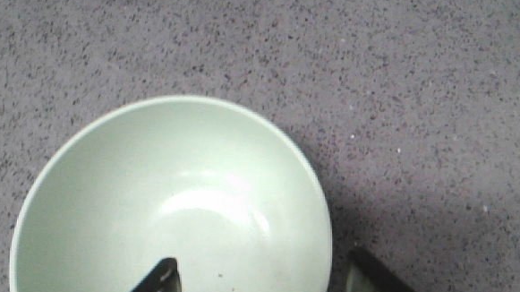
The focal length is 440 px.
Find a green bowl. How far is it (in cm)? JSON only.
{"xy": [189, 178], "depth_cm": 24.6}
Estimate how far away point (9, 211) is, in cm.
25.4
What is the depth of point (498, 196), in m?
0.246
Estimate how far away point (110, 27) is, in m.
0.298
